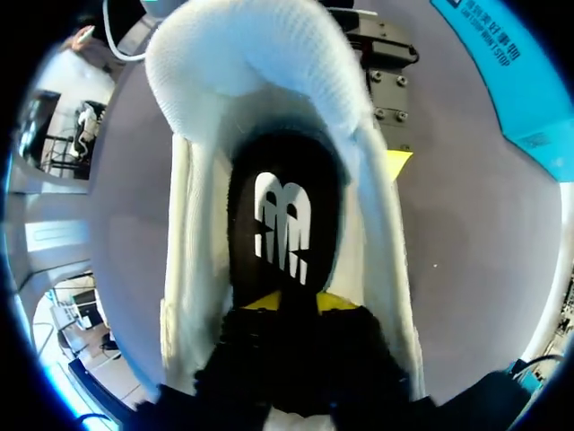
<question>Which is the closer of the two, the surface at (384, 113) or the surface at (431, 234)?</question>
<answer>surface at (384, 113)</answer>
<question>Depth reading at the surface at (439, 304) (millimetres)? Just the number.</question>
<answer>121</answer>
<question>Is the surface at (414, 297) more distant from the camera than 61 millimeters? Answer yes or no.</question>
<answer>Yes</answer>
<question>Is the surface at (142, 223) farther from the camera than the surface at (450, 170), or is it the other way around?</question>
<answer>surface at (142, 223)</answer>
<question>Camera distance of the surface at (160, 121) (millimetres)? Just the number.</question>
<answer>146</answer>
<question>Kindly provide the distance between the surface at (439, 304) and the surface at (414, 297). Answer in millimetres. Just the number.</question>
<answer>33</answer>
